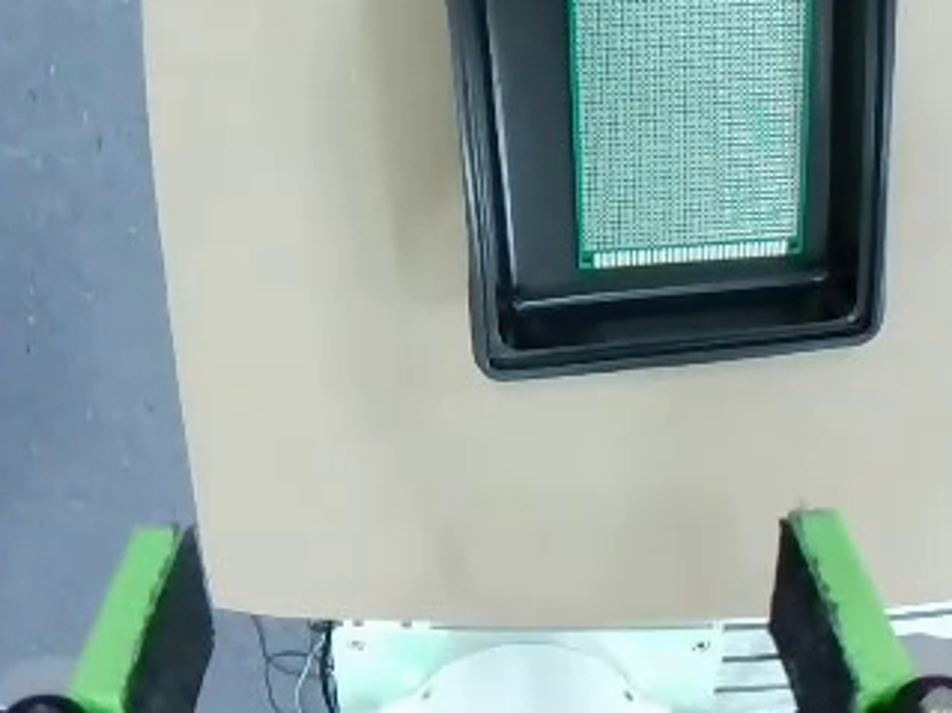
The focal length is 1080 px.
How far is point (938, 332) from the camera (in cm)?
38.8
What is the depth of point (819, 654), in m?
0.116
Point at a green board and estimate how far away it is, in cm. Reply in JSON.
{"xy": [690, 10], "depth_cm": 33.9}
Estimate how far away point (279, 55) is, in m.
0.347
